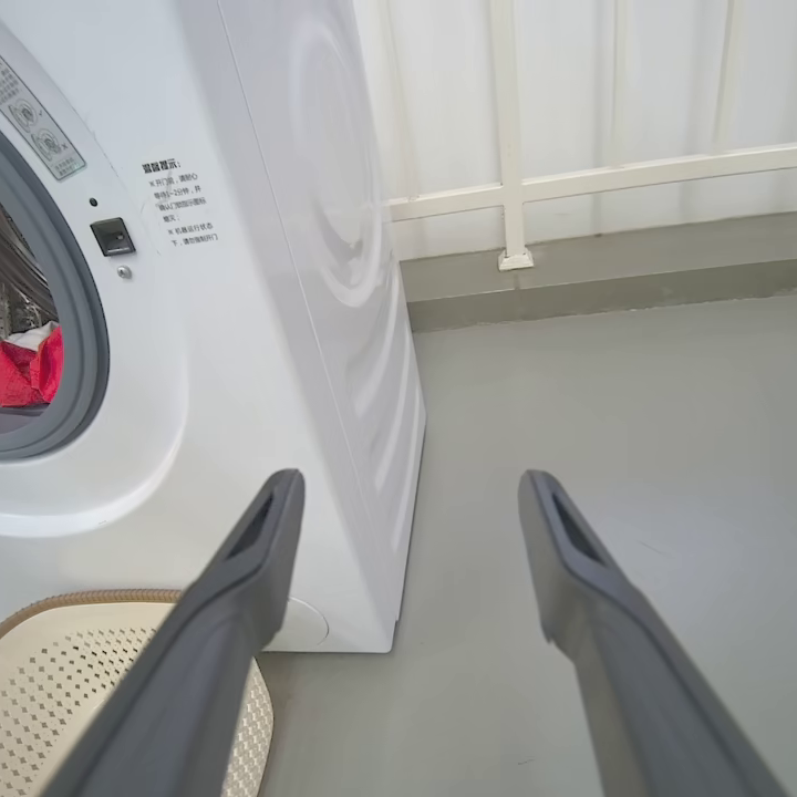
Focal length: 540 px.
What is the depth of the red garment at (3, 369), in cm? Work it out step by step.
Actual span ≈ 6.1 cm
Endpoints: (3, 341), (4, 405)
Span in the image = √((4 - 3)² + (405 - 341)²) = 64 px
Distance from the camera = focal length · actual span / span in the image = 540 · 6.1 / 64 = 51.5 cm
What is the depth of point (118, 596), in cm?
54.8
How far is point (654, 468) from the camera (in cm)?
75.1
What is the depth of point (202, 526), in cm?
47.4
